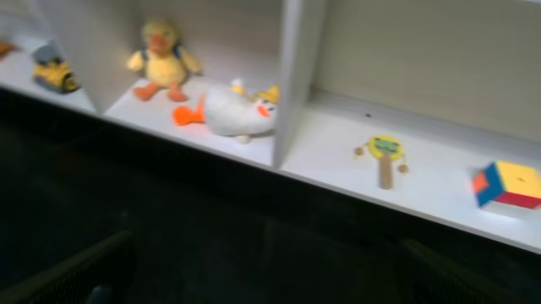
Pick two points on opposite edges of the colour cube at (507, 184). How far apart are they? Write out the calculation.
Real size ≈ 6.8 cm
Endpoints: (507, 162), (507, 214)
Apparent size = 214 - 162 = 52 px
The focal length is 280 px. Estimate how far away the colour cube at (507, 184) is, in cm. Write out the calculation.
Depth = focal length · real size / apparent size = 280 · 6.8 / 52 = 36.6 cm
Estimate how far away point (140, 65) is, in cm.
47.5
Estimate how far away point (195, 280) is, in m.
0.391
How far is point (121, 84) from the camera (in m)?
0.473
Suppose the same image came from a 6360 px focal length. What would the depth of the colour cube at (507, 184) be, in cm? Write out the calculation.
Depth = focal length · real size / apparent size = 6360 · 6.8 / 52 = 831.7 cm
